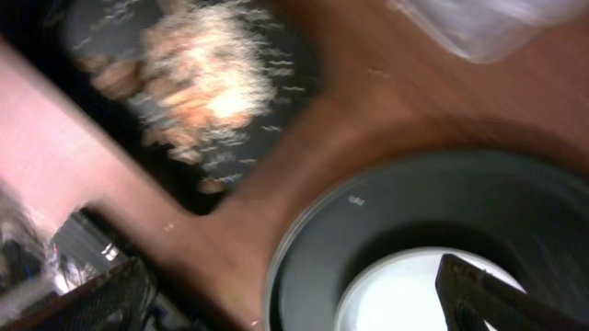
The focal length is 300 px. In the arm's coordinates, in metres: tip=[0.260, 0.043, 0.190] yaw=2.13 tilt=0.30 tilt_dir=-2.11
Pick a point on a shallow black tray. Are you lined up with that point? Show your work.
Shallow black tray: at (48, 27)
Where the gripper would land: (323, 161)
Gap right in the image ≈ -0.284 m
Gap up in the image ≈ 0.131 m
Image right, in the arm's axes = (cos(yaw), sin(yaw)) = (cos(2.13), sin(2.13)) = (-0.531, 0.848)
Image up, in the arm's axes = (-sin(yaw), cos(yaw)) = (-0.848, -0.531)
Move = gap right × image right + gap up × image up = -0.284 × (-0.531, 0.848) + 0.131 × (-0.848, -0.531) = (0.040, -0.310) m
Goal = tip + move = (0.260, 0.043) + (0.040, -0.310) = (0.300, -0.267) m
Length of the move = √(0.040² + (-0.310)²) = 0.313 m
Lined up (within 0.02 m)? 0.313 ≥ 0.02, so no
